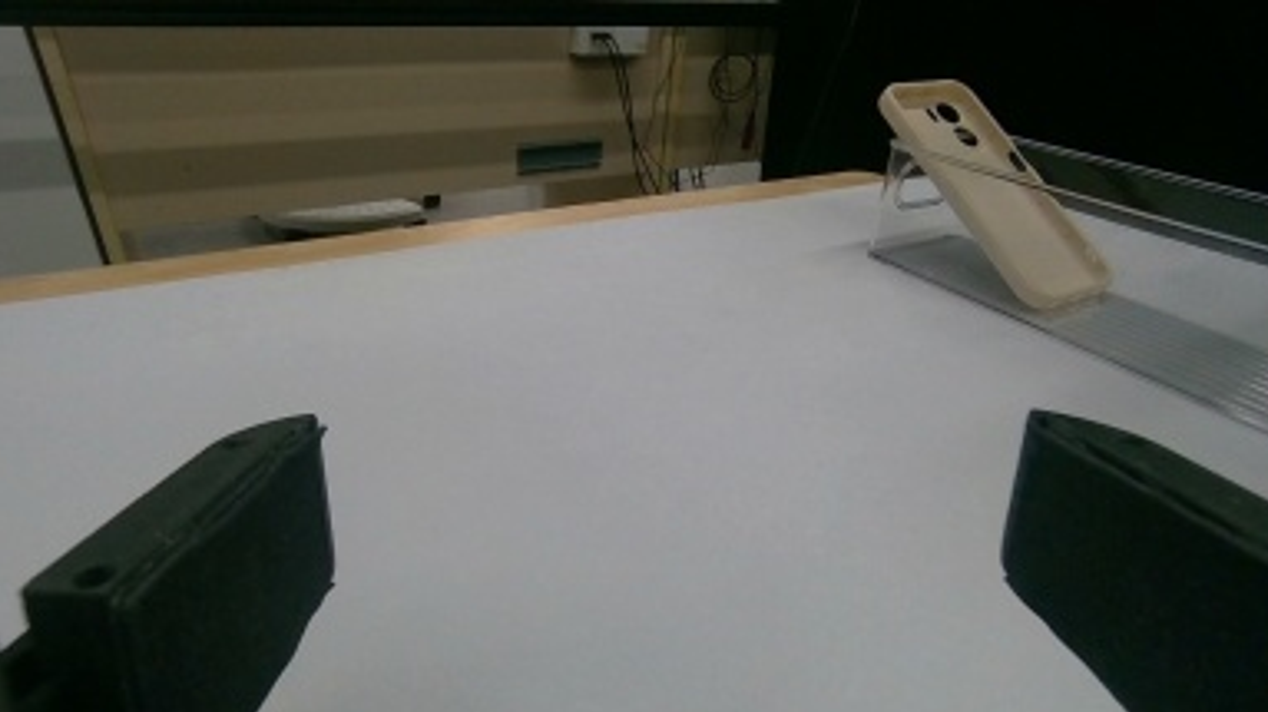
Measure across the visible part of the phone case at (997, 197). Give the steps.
Physical span ~ 17.2 cm
Endpoints: (908, 84), (1078, 300)
Apparent span = sqrt((1078 - 908)**2 + (300 - 84)**2) = 275 px
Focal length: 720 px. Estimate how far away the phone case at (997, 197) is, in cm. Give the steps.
Depth = focal length * physical span / apparent span = 720 * 17.2 / 275 = 45.0 cm
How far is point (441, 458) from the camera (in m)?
0.267
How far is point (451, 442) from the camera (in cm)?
27.7
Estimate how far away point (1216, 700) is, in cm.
6.9
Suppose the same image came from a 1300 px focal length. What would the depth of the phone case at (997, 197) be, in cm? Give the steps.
Depth = focal length * physical span / apparent span = 1300 * 17.2 / 275 = 81.3 cm
